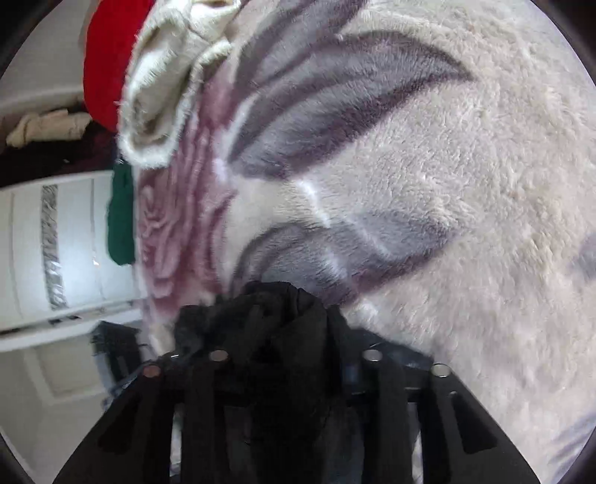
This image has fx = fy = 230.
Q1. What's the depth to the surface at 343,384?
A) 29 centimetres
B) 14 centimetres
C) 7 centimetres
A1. C)

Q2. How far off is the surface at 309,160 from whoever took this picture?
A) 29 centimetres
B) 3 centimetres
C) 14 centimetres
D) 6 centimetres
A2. C)

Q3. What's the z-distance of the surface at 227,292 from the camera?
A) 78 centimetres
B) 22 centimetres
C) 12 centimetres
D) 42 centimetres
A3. B)

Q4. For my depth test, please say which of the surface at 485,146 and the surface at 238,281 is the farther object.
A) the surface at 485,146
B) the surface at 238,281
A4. B)

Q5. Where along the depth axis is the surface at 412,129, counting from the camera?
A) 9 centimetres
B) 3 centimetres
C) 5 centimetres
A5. A)

